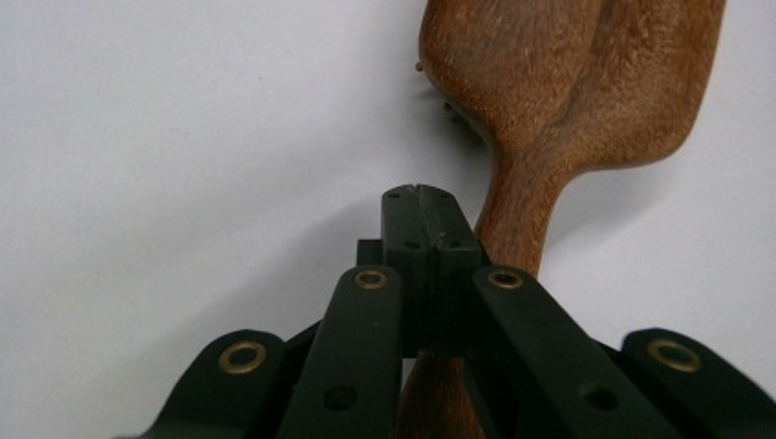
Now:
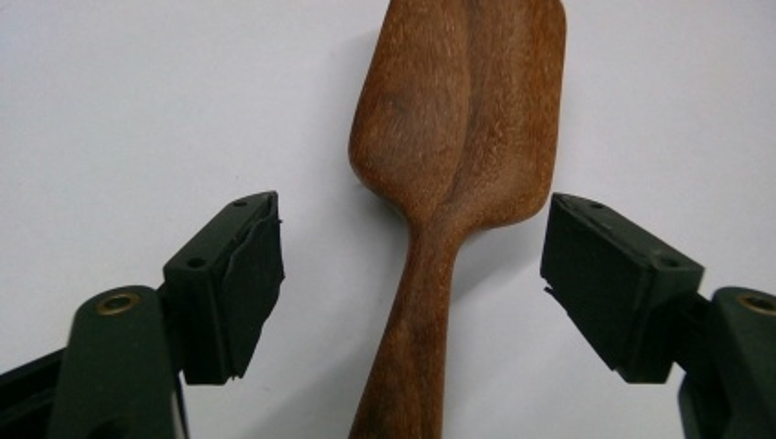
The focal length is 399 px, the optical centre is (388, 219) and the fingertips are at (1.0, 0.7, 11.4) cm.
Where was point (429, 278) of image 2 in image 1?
[519, 228]
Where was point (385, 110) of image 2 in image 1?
out of view
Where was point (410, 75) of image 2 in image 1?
out of view
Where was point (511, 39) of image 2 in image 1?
out of view
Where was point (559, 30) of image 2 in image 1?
out of view
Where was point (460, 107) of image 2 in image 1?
out of view
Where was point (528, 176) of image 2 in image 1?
[673, 101]
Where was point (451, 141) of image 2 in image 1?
[574, 36]
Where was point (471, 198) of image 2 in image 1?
[591, 122]
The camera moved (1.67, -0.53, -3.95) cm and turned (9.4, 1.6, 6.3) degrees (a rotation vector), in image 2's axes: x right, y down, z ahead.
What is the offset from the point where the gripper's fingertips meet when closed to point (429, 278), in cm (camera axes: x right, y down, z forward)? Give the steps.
Match in image 1: (519, 228)
Lens distortion: small
Without the rotation = (519, 228) rotated by (-9.4, -1.6, -6.3) degrees = (512, 280)
Shift in x = 512 − 429 = 83 px
Pixels from centre = 512 − 388 = 124 px
Depth = (focal length × move right − pixels from centre × move ahead) / shift = (399 × 1.67 − 124 × (-3.95)) / 83 = (666.33 − (-489.8)) / 83 = 1156.13 / 83 = 13.9 cm
Right of the camera = (x − centre x) × depth / focal length = (429 − 388) × 13.9 / 399 = 1.4 cm
Down from the camera = (y − centre y) × depth / focal length = (278 − 219) × 13.9 / 399 = 2.1 cm
From the fingertips = (right, down, depth) − fingertips = (1.4, 2.1, 13.9) − (1.0, 0.7, 11.4) = (0.4, 1.4, 2.5) cm
Would closing now pinch that exact spot? no
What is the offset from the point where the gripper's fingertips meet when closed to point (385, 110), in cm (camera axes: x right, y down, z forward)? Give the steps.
Match in image 1: out of view, so can't triangulate
Depth by eye ≈ 15.6 cm
Right of the camera = (x − centre x) × depth / focal length = (385 − 388) × 15.6 / 399 = -0.1 cm
Down from the camera = (y − centre y) × depth / focal length = (110 − 219) × 15.6 / 399 = -4.3 cm
From the fingertips = (right, down, depth) − fingertips = (-0.1, -4.3, 15.6) − (1.0, 0.7, 11.4) = (-1.1, -5.0, 4.2) cm
Would closing now pinch that exact spot? no
